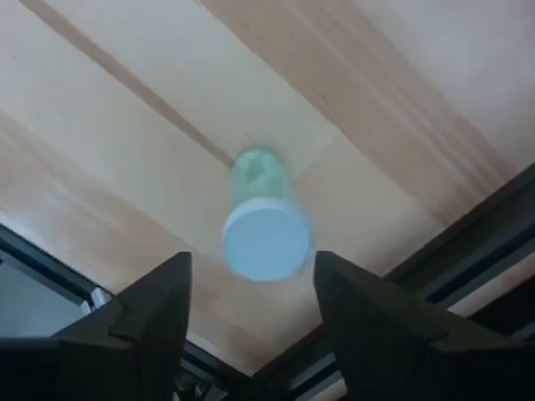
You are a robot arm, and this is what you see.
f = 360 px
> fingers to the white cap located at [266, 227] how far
17 mm, roughly.
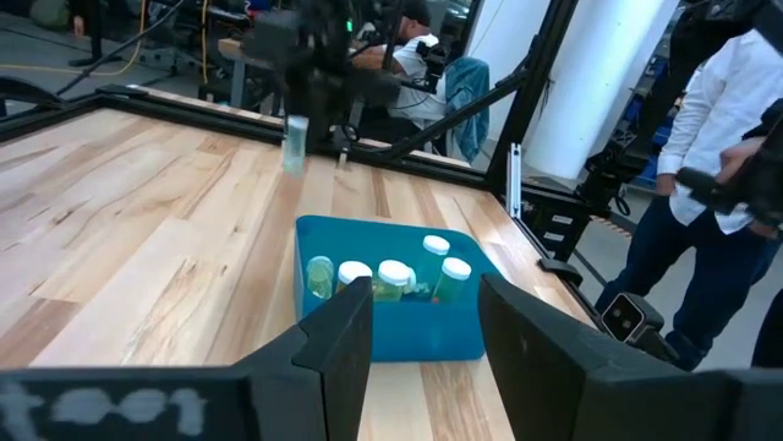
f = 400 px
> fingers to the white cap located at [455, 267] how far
272 mm, roughly.
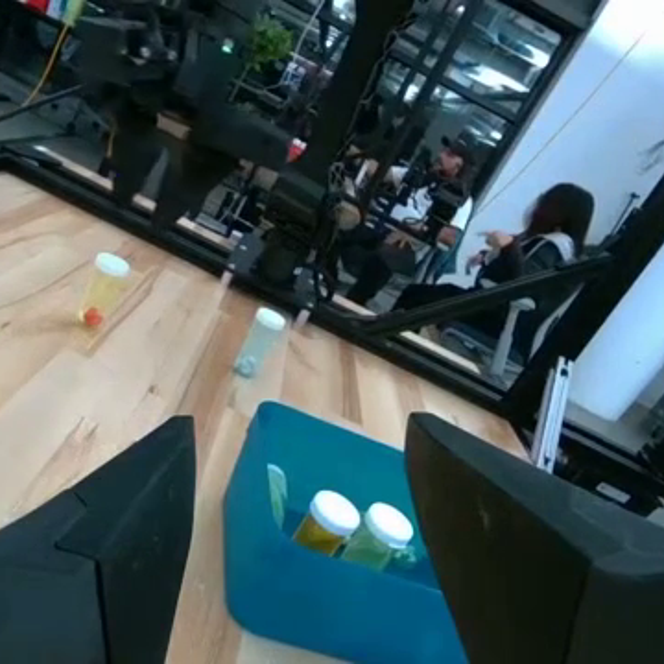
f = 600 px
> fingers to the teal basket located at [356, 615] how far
236 mm, roughly.
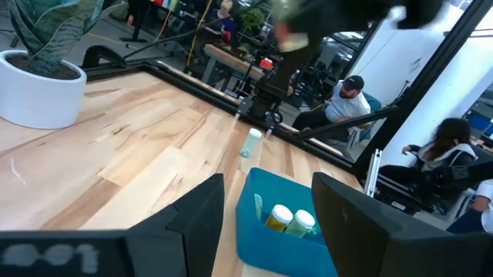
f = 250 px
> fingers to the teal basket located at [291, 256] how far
236 mm, roughly.
